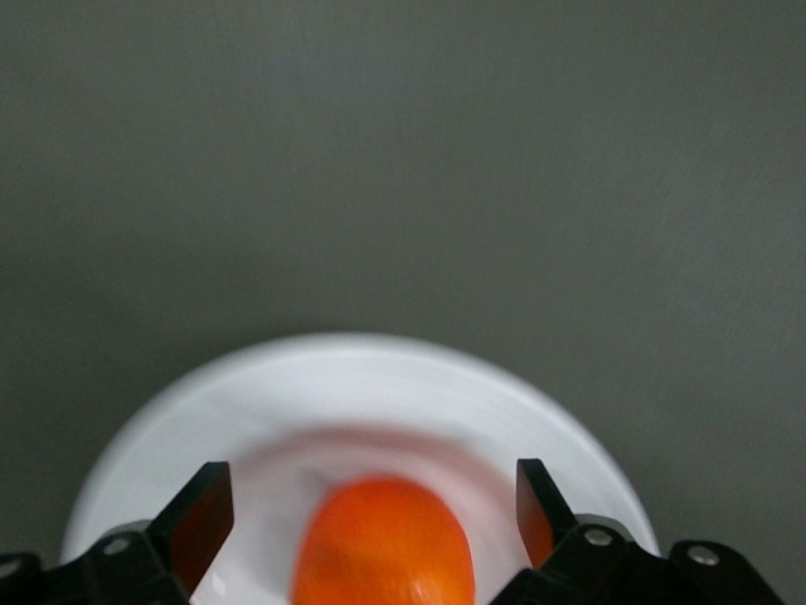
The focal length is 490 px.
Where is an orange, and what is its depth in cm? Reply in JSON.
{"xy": [384, 542], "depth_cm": 16.2}
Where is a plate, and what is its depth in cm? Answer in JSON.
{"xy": [306, 415], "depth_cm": 18.0}
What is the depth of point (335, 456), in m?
0.189
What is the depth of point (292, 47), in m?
0.187
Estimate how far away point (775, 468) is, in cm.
20.2
